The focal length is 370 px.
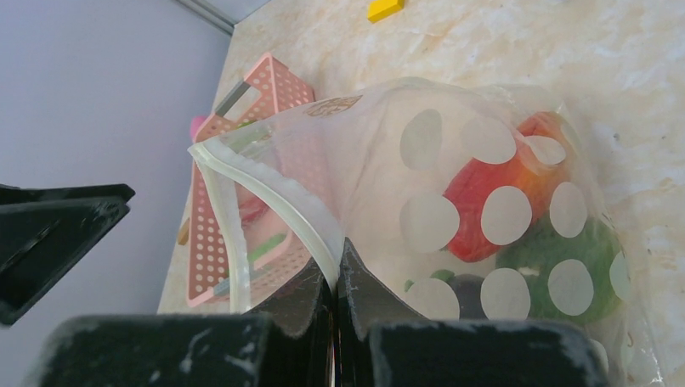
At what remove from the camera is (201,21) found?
857mm

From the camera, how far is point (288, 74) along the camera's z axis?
0.509 meters

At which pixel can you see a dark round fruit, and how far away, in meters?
(467,284), 0.171 meters

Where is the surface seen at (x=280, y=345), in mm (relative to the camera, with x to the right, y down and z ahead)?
(-7, 16, 40)

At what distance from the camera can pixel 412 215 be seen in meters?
0.177

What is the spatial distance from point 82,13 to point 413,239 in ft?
2.696

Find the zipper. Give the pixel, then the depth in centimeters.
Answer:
(274, 195), 13.3 centimeters

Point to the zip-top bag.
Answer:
(368,157)

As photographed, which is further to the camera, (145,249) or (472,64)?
(145,249)

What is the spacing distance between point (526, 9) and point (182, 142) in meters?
0.712

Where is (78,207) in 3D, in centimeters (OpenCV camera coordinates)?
(-15.5, 0.8, 21.5)

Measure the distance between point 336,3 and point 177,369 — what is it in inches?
24.69

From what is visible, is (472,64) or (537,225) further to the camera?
(472,64)

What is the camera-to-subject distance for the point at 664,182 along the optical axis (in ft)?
0.764

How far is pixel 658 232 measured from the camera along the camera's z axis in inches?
8.98

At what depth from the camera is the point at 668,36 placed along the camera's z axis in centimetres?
25.4

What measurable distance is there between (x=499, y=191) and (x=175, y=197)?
756 mm

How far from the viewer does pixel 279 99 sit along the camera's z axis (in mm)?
458

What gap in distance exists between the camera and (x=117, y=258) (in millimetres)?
717

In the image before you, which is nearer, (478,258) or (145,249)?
(478,258)
